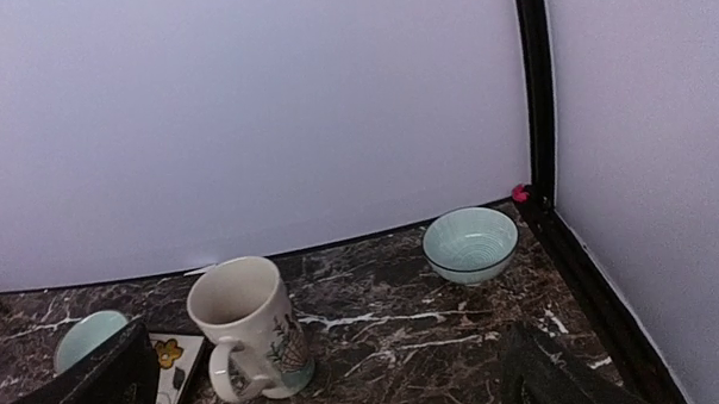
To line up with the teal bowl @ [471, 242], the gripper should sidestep right.
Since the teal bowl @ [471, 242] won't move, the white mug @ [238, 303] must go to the right in the image to meet it.
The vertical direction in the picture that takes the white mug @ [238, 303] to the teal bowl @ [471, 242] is up.
